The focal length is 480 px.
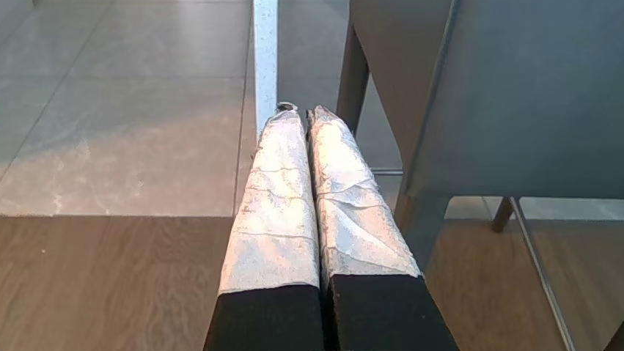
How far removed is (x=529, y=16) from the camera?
339mm

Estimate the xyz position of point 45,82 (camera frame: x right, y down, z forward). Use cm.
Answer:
(-88.9, -30.9, 147.8)

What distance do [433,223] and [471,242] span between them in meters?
0.692

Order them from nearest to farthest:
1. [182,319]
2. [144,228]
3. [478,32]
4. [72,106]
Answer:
1. [478,32]
2. [182,319]
3. [144,228]
4. [72,106]

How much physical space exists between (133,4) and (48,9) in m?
0.356

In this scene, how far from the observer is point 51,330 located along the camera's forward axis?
0.888m

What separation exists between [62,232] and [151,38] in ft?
3.118

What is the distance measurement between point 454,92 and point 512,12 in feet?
0.231

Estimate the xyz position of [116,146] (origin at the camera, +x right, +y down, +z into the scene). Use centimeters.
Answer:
(-54.4, -7.9, 127.0)

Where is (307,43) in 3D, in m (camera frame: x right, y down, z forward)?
(-0.021, -0.496, 1.767)

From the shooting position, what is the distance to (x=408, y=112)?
0.465 m

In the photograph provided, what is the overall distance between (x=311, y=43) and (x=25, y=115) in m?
1.011

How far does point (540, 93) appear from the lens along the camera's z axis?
15.20 inches

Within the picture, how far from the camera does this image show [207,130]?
1.353m

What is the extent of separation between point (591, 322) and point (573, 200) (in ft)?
1.135

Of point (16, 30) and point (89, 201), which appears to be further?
point (16, 30)

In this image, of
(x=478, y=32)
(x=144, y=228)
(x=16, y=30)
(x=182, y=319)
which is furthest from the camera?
(x=16, y=30)

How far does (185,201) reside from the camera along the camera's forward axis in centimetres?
114.9

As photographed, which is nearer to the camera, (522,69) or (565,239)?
(522,69)

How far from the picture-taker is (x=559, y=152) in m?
0.432

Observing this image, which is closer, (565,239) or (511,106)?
(511,106)

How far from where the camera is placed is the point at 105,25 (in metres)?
1.792

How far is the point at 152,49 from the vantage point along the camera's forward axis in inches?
65.69
